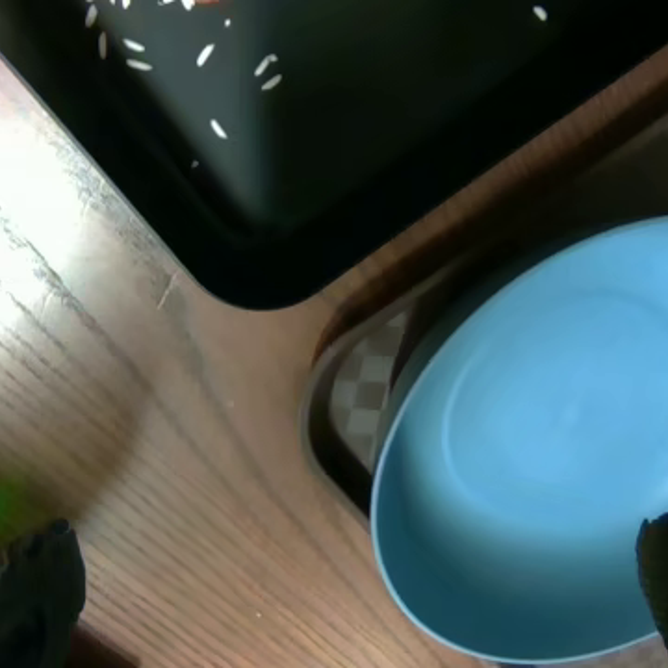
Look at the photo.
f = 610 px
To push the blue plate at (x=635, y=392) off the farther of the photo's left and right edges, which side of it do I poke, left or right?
right
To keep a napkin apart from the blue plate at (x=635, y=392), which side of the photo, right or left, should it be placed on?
left
